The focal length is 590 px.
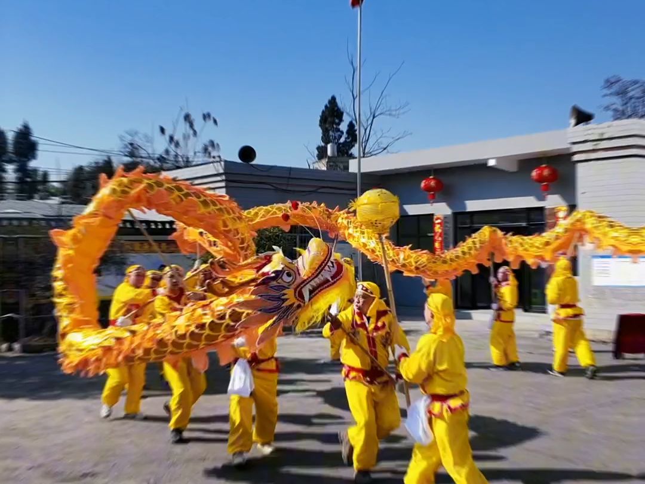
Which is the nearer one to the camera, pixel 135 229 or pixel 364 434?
pixel 364 434

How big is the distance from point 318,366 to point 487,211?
25.3 feet

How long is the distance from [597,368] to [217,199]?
6172mm

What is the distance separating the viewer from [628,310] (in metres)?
11.0

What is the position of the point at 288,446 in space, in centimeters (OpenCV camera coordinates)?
(-32, 193, 552)

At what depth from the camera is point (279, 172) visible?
15.2 meters

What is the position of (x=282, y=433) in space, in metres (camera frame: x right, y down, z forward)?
(-0.41, 1.94, 5.93)

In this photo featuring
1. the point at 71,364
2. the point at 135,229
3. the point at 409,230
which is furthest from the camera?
the point at 409,230

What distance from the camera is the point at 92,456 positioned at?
5.29 m

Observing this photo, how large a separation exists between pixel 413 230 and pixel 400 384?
39.9ft

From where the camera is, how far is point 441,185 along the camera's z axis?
51.0ft

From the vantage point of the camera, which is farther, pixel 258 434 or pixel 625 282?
pixel 625 282

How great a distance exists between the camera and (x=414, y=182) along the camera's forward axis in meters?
16.5

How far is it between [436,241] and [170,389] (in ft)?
31.2

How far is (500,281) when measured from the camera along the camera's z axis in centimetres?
906

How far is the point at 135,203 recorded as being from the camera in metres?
5.02

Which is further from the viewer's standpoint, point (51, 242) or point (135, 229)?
point (135, 229)

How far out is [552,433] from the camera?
19.0 ft

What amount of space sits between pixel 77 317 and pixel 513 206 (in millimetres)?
11971

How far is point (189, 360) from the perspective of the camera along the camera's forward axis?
18.9ft

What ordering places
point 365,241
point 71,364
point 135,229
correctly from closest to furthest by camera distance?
point 71,364
point 365,241
point 135,229

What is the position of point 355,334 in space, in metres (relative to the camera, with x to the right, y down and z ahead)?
(0.27, 0.78, 4.94)

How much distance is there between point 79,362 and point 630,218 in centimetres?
1017
